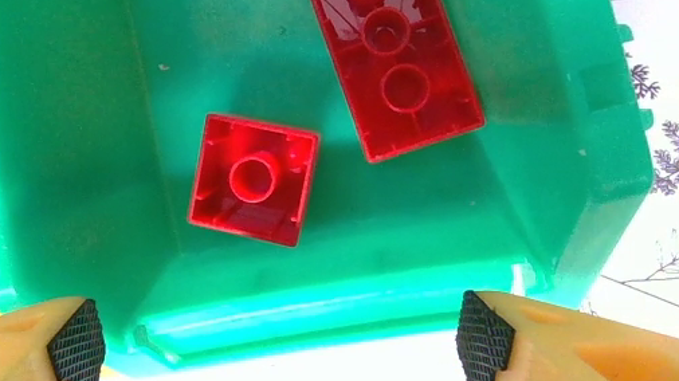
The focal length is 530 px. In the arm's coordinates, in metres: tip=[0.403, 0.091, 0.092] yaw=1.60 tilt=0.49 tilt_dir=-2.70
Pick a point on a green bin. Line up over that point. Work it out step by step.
Green bin: at (16, 66)
Spot straight below the gripper: (313, 256)
Error right in the image: about -0.059 m
Error up in the image: about 0.048 m
Image right, in the arm's axes = (cos(yaw), sin(yaw)) = (cos(1.60), sin(1.60)) = (-0.029, 1.000)
Image up, in the arm's axes = (-sin(yaw), cos(yaw)) = (-1.000, -0.029)
Move = error right * image right + error up * image up = -0.059 * (-0.029, 1.000) + 0.048 * (-1.000, -0.029) = (-0.046, -0.060) m
Target = tip + move = (0.403, 0.091) + (-0.046, -0.060) = (0.357, 0.031) m
Length of the move = sqrt((-0.046)^2 + (-0.060)^2) = 0.076 m
Already lined up (within 0.02 m)? 0.076 >= 0.02, so no
